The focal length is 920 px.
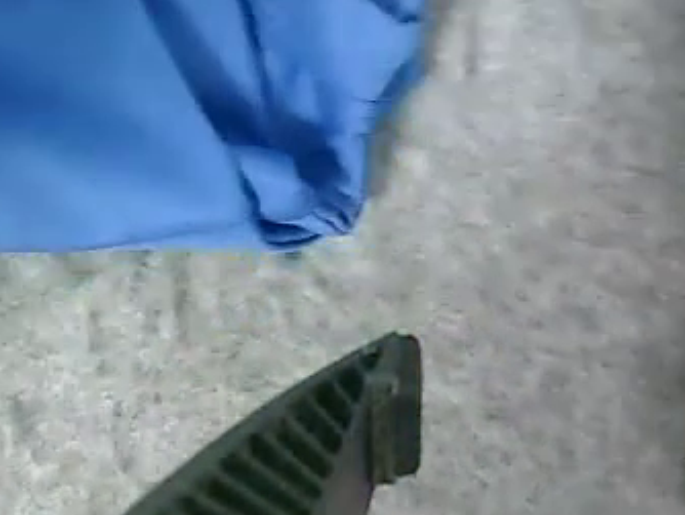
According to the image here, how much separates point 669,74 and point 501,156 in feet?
0.168

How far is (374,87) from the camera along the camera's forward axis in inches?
8.91

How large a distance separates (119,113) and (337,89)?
0.052 meters

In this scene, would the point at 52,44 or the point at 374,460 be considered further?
the point at 52,44

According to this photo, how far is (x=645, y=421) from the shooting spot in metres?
0.261

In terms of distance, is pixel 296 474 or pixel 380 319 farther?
pixel 380 319

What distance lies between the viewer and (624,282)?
0.830 ft

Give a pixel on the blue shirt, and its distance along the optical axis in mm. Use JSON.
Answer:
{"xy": [70, 50], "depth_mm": 230}

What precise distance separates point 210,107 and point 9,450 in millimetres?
112

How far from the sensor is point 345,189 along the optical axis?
23.8cm

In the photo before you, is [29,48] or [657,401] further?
[657,401]

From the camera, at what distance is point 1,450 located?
0.890ft

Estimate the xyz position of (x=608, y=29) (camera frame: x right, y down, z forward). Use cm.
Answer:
(7.1, -6.1, 23.9)

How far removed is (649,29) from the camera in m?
0.239

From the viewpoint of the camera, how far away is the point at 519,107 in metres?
0.245

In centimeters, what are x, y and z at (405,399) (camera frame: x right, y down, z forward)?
(0.8, 1.9, 12.6)

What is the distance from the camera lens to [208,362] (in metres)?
0.263

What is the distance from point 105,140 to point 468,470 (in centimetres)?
13.3
